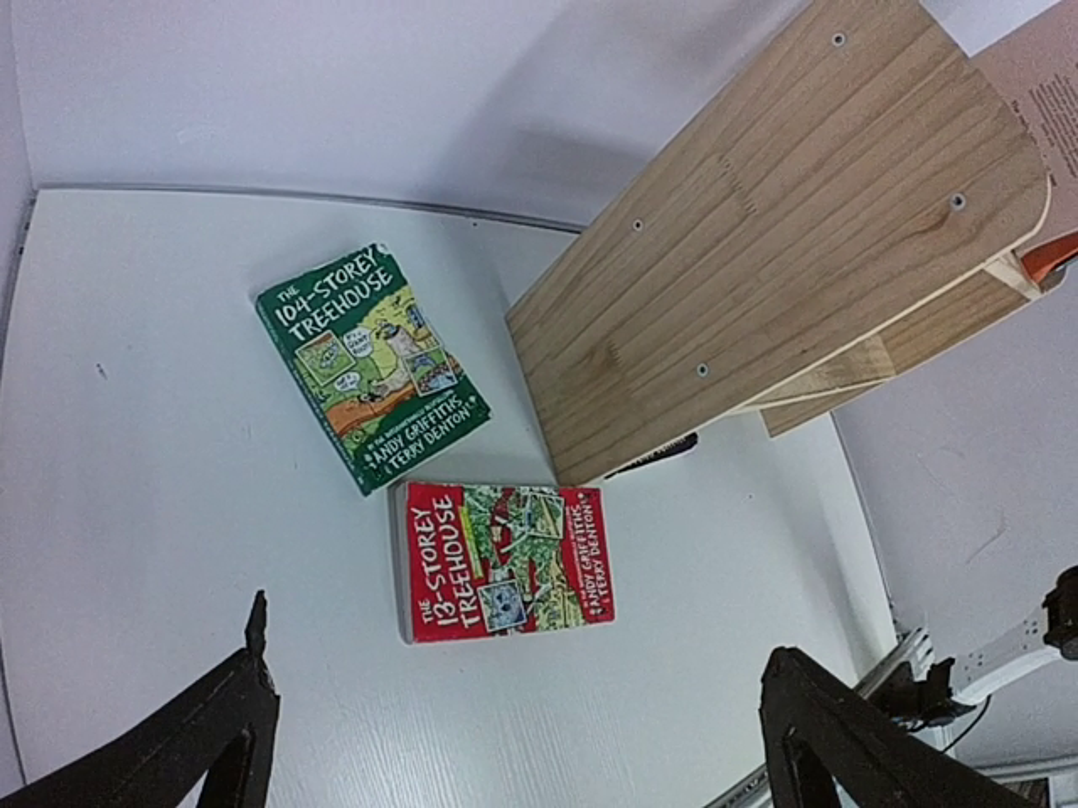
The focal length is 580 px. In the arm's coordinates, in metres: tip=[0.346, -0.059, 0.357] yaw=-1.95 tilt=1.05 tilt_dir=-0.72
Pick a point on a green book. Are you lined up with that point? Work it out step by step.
Green book: pixel (391, 396)
Going straight down, the gripper lands at: (279, 675)
Gap right in the image ≈ 0.058 m
Gap up in the image ≈ 0.236 m
Image right, in the arm's axes = (cos(yaw), sin(yaw)) = (cos(-1.95), sin(-1.95)) = (-0.370, -0.929)
Image up, in the arm's axes = (-sin(yaw), cos(yaw)) = (0.929, -0.370)
Move = gap right × image right + gap up × image up = 0.058 × (-0.370, -0.929) + 0.236 × (0.929, -0.370) = (0.198, -0.141) m
New position = tip + move = (0.346, -0.059) + (0.198, -0.141) = (0.544, -0.200) m
Length of the move = √(0.198² + (-0.141)²) = 0.243 m
Lined up (within 0.02 m)? 0.243 ≥ 0.02, so no
